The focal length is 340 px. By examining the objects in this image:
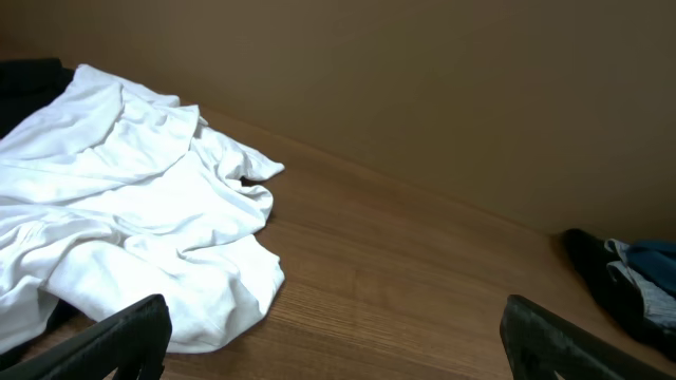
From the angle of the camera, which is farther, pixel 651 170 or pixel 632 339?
pixel 651 170

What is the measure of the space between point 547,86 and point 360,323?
47.6 cm

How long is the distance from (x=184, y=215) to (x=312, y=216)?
0.501ft

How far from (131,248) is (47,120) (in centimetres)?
23.0

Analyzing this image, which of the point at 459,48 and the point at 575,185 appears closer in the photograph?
the point at 459,48

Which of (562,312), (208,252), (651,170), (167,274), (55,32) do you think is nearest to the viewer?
(167,274)

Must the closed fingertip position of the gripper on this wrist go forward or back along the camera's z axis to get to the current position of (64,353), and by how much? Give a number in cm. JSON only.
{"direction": "back", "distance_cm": 3.3}

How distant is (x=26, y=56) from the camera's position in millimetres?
518

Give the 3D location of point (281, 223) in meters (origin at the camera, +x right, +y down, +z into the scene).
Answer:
(-0.067, 0.037, 0.399)

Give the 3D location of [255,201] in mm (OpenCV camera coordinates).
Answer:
(-95, 11, 386)

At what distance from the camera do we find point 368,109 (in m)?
0.58

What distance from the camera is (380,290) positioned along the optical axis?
370 mm

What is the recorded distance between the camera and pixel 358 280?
1.217ft

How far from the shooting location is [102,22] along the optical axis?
522mm

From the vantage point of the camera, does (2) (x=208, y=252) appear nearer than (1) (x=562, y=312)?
Yes

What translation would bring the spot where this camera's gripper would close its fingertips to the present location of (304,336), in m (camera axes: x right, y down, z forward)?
(-0.028, 0.088, 0.192)

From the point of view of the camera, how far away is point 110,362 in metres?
0.07

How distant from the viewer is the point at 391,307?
0.35 metres

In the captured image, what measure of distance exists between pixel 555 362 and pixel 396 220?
0.44 metres

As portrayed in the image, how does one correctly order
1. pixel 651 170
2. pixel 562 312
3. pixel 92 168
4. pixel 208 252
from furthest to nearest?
pixel 651 170
pixel 562 312
pixel 92 168
pixel 208 252

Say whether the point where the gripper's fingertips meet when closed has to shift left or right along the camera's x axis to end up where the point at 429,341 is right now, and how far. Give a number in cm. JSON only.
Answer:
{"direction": "right", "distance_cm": 9.0}

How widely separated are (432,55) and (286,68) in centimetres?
22.8

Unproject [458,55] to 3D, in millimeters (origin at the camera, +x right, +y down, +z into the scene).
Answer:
(182, -207, 520)

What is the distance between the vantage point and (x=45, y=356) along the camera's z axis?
0.202 feet

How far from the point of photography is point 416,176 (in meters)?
0.64

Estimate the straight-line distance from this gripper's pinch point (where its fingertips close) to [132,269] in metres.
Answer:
0.20

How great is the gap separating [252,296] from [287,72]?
1.253ft
